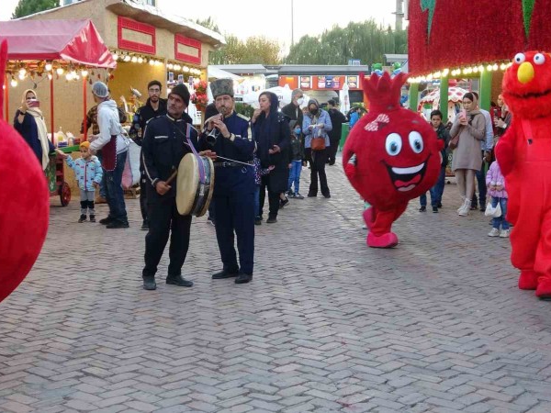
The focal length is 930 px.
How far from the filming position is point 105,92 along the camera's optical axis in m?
12.1

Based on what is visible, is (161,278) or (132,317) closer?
(132,317)

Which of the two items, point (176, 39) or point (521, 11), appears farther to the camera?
point (176, 39)

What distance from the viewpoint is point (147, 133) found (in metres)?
8.10

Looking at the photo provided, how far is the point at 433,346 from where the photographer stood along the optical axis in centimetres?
630

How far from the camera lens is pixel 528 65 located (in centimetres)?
785

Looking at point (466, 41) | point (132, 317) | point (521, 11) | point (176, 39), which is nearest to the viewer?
point (132, 317)

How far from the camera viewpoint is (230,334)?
6594 millimetres

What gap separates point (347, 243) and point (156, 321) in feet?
14.6

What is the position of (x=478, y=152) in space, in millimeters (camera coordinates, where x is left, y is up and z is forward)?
(-2959, 781, 13528)

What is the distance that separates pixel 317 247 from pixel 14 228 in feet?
19.5

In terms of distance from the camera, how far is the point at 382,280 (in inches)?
343

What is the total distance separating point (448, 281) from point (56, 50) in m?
7.65

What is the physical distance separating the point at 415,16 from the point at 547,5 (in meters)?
9.24

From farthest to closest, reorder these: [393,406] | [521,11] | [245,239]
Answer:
[521,11]
[245,239]
[393,406]

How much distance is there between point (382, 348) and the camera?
6239 mm

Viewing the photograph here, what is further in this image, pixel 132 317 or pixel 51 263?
pixel 51 263

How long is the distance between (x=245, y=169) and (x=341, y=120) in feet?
31.3

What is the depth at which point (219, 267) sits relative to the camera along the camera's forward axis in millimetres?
9361

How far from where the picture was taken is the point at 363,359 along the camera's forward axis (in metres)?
5.98

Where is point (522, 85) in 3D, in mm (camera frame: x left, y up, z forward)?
(-2088, 1023, 7881)

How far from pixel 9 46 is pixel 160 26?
7.38m

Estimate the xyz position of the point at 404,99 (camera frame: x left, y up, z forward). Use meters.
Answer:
(-4.32, 3.58, 31.12)
